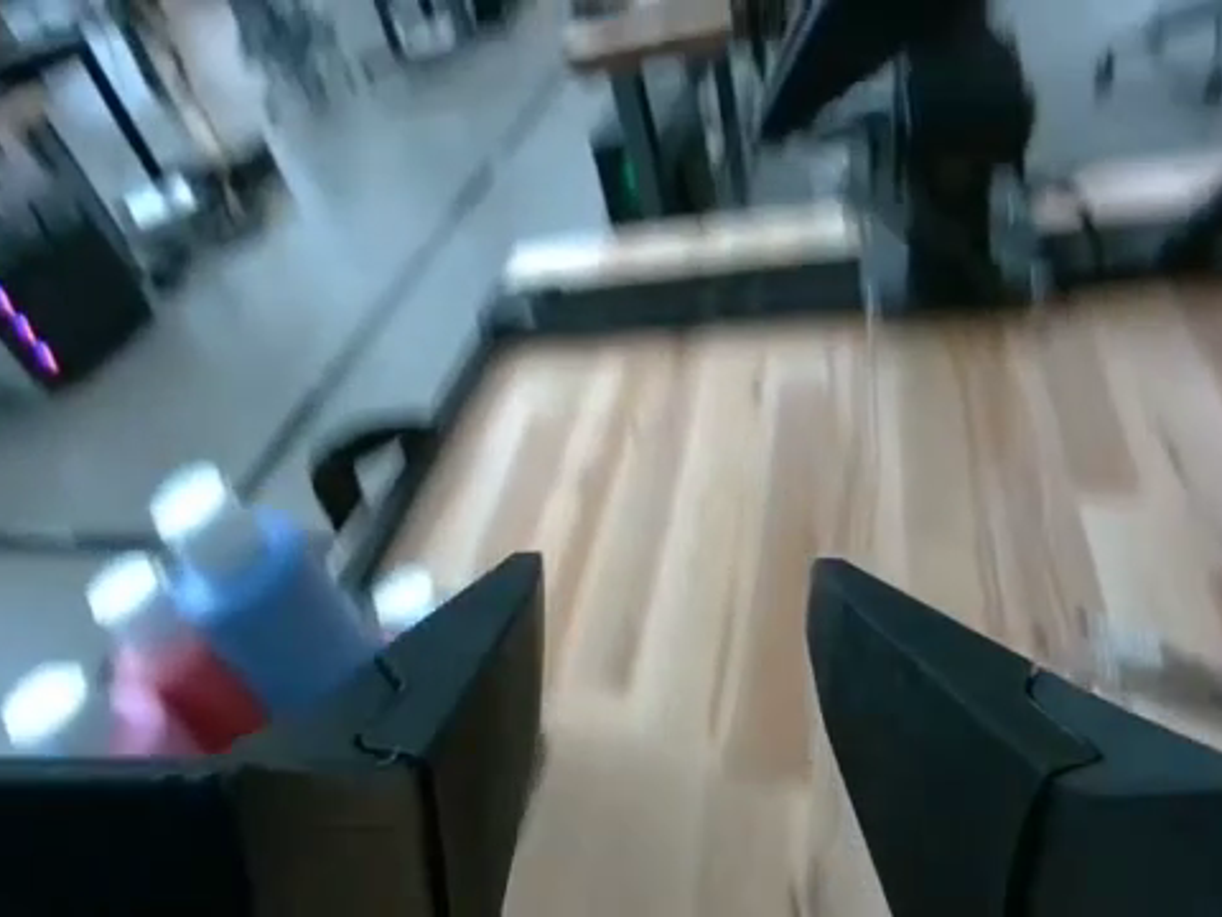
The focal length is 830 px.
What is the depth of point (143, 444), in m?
2.584
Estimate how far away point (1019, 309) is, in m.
0.573
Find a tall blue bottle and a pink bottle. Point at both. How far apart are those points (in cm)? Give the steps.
Tall blue bottle: at (273, 612), depth ≈ 28.7 cm
Pink bottle: at (75, 717), depth ≈ 26.7 cm
Offset across the image ≈ 6.5 cm
Depth offset = 28.7 − 26.7 = 2.0 cm
Total distance = √(offset across the image² + depth offset²) = √(6.5² + 2.0²) = 6.8 cm
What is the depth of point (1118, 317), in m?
0.542
